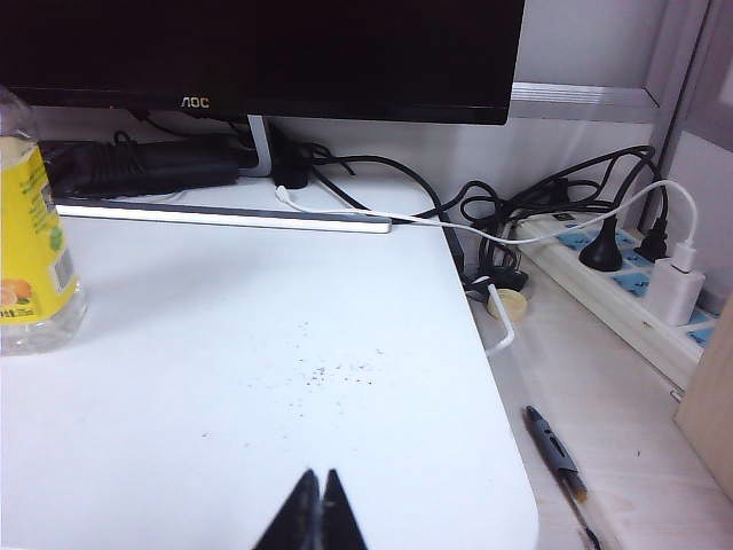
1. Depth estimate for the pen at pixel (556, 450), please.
31.9 cm
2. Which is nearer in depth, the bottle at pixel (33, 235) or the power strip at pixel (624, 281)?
the bottle
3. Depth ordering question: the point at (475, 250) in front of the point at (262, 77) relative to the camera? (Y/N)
N
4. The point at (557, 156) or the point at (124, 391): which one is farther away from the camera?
the point at (557, 156)
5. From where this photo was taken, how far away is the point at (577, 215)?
55.3 cm
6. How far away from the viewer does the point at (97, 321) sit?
31.9 cm
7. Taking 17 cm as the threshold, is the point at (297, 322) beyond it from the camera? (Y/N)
Y
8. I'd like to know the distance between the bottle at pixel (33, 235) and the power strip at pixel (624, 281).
42.9 cm
